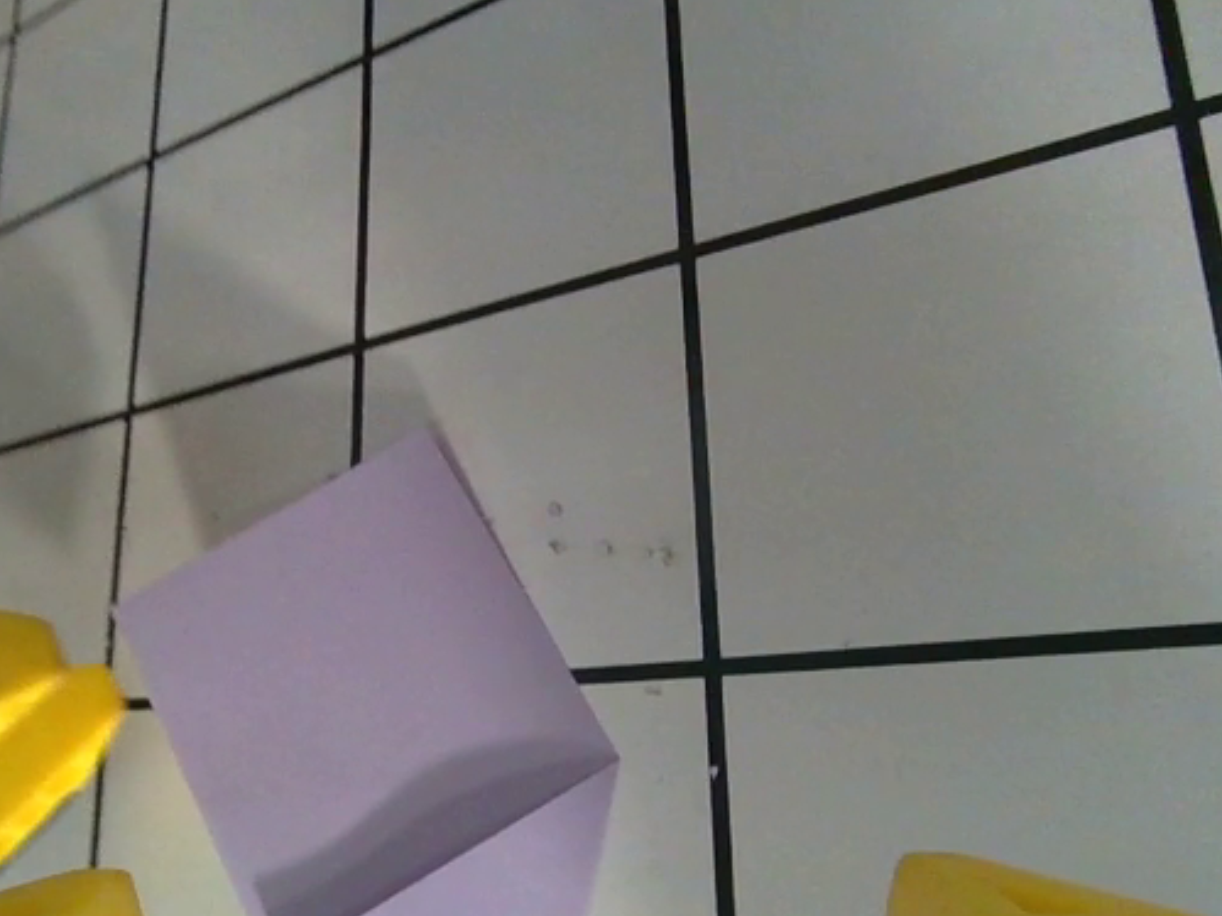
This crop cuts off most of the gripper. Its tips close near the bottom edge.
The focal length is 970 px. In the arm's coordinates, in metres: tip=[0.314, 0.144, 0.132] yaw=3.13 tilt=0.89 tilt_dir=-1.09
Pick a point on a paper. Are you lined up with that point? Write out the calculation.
Paper: pixel (397, 760)
Spot straight below the gripper: (814, 874)
Error right in the image ≈ -0.098 m
Error up in the image ≈ 0.027 m
Image right, in the arm's axes = (cos(yaw), sin(yaw)) = (cos(3.13), sin(3.13)) = (-1.000, 0.012)
Image up, in the arm's axes = (-sin(yaw), cos(yaw)) = (-0.012, -1.000)
Move = error right · image right + error up · image up = -0.098 · (-1.000, 0.012) + 0.027 · (-0.012, -1.000) = (0.098, -0.028) m
Goal = tip + move = (0.314, 0.144) + (0.098, -0.028) = (0.412, 0.116) m
Distance to move = √(0.098² + (-0.028)²) = 0.102 m
Lined up (within 0.02 m)? 0.102 ≥ 0.02, so no
